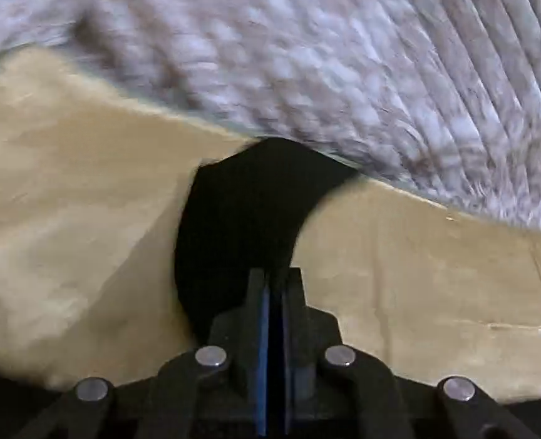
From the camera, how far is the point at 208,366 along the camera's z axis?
8.1 centimetres

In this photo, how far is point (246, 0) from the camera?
373 millimetres

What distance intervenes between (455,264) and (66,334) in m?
0.349

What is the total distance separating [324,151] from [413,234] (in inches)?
6.00

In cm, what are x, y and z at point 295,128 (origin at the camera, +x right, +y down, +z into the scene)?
(2.9, -10.8, 44.7)

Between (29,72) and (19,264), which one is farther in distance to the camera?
(29,72)

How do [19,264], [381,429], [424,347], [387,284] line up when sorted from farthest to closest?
[387,284], [424,347], [19,264], [381,429]

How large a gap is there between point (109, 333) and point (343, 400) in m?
0.178

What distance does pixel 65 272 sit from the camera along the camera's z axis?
0.223 meters

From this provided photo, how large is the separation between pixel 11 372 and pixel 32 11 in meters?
0.354

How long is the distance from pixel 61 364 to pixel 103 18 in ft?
1.195

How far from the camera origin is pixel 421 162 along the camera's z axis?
1.533 feet

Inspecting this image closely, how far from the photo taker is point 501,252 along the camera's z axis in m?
0.400

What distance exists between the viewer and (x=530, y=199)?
1.729 ft

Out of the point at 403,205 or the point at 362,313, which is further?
the point at 403,205

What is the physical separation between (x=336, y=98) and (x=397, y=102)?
7.6 cm

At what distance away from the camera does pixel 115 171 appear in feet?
0.961

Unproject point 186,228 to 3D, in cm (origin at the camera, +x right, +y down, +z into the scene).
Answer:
(-6.2, 0.7, 28.3)

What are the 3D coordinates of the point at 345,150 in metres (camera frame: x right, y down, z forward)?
(0.092, -0.083, 0.457)

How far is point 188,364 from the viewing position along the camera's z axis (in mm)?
82

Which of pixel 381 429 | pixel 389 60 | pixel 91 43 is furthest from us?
pixel 389 60

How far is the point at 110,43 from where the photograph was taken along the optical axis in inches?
15.09
